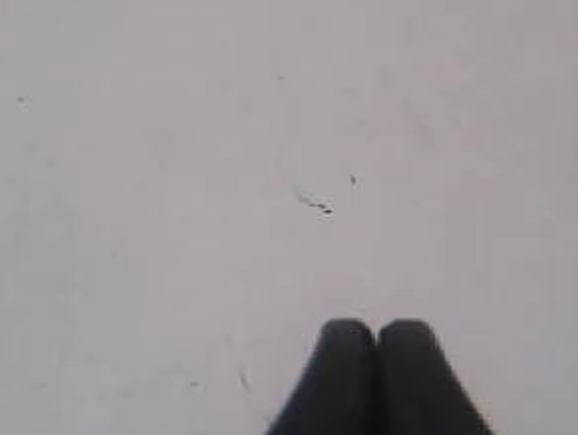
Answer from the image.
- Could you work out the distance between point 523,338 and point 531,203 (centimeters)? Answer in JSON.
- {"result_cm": 5.2}
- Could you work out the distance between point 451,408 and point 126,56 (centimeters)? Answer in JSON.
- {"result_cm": 33.7}
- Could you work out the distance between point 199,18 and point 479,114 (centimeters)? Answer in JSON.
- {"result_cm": 14.0}
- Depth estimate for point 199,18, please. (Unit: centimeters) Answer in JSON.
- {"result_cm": 41.9}
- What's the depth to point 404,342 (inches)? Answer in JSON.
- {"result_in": 4.5}
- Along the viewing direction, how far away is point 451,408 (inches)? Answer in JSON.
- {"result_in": 3.7}
